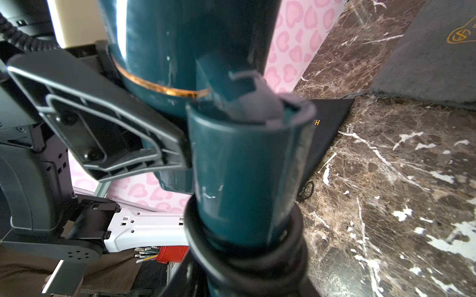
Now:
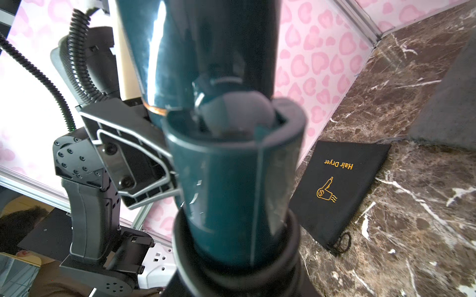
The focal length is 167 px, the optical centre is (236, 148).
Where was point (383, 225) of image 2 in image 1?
[341, 172]
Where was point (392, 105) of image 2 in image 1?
[359, 61]
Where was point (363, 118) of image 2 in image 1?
[331, 75]
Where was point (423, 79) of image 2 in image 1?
[388, 34]
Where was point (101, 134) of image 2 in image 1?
moved
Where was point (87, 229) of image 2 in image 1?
[26, 197]
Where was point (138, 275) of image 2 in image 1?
[105, 240]
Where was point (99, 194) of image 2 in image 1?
[31, 156]
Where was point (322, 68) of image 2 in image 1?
[296, 21]
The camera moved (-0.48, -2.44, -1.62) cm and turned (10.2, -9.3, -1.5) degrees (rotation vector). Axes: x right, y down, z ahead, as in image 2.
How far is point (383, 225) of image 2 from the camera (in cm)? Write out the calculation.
Same point in image 1: (341, 172)
Lens distortion: small, but non-square pixels can throw off triangulation
Depth ≈ 30.6 cm
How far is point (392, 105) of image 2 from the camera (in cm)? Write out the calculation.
Same point in image 1: (359, 61)
Lens distortion: small, but non-square pixels can throw off triangulation
Depth ≈ 40.3 cm
